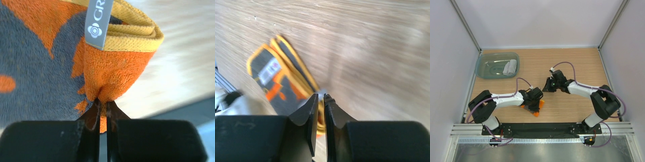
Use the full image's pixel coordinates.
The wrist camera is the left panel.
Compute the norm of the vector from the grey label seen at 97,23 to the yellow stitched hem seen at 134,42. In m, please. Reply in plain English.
About 0.032 m apart.
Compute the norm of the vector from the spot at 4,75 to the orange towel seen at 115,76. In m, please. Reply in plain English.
About 0.105 m apart.
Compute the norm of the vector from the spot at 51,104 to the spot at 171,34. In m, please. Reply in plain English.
About 0.150 m apart.
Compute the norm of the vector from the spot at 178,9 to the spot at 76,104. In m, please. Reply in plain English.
About 0.142 m apart.
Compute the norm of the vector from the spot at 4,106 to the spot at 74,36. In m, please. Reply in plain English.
About 0.105 m apart.
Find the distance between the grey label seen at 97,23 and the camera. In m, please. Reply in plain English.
Its depth is about 0.083 m.
